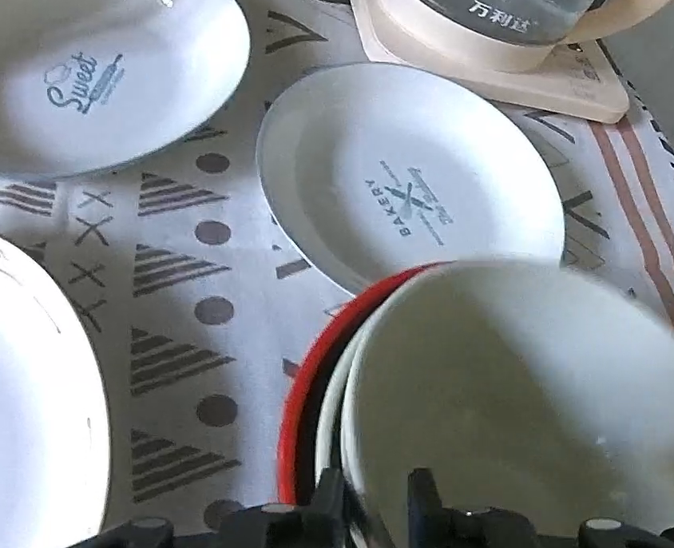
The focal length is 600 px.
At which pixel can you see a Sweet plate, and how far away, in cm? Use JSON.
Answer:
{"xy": [77, 63], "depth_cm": 32.3}

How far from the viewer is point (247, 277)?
0.28 metres

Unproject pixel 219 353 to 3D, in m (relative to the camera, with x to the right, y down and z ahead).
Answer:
(-0.053, 0.035, 0.261)

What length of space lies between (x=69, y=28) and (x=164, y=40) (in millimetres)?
65

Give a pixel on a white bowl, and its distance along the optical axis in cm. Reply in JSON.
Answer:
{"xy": [533, 407], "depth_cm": 20.9}

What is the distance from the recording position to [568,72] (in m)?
0.42

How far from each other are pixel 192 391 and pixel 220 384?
0.01 meters

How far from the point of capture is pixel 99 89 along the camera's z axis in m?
0.32

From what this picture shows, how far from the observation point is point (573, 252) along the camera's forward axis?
35.0 cm

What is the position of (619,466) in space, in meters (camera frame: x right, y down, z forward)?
(0.106, 0.071, 0.199)

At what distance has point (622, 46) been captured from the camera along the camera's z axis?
60.0cm

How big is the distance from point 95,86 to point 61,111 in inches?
1.05

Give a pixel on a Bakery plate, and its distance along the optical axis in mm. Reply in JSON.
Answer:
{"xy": [413, 183], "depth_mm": 338}

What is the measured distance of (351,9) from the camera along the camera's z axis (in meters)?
0.41

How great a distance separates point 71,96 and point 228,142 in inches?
3.90

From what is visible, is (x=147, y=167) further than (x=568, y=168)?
No

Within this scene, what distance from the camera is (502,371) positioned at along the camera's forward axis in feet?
0.68

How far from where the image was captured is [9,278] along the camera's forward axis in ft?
0.74

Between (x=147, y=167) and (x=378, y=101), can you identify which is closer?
(x=147, y=167)

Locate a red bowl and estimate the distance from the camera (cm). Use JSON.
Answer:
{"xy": [297, 399], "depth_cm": 17.9}

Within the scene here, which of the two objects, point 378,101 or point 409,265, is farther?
point 378,101
